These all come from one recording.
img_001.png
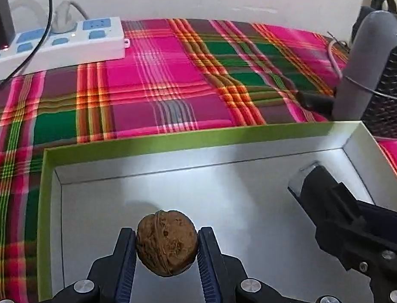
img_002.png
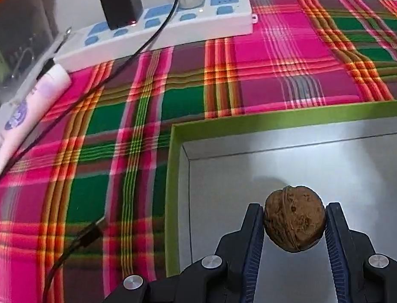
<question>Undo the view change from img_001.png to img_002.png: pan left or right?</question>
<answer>Right</answer>
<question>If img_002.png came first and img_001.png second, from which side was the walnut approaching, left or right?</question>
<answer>Right</answer>
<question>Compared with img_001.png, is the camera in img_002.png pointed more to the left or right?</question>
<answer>Left</answer>
